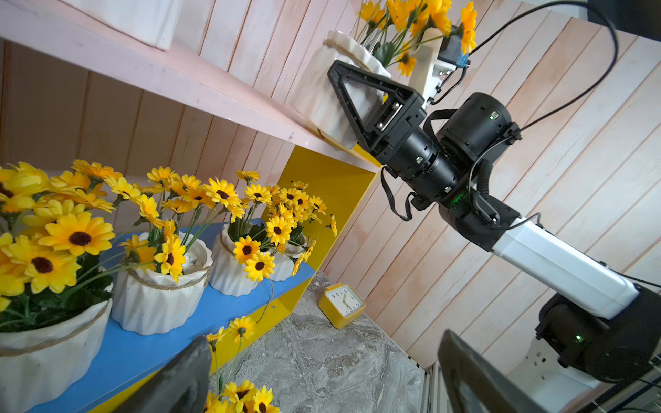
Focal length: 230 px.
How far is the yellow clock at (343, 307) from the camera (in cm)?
62.8
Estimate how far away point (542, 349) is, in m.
0.360
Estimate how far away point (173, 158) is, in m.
0.505
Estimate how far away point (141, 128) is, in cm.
43.0
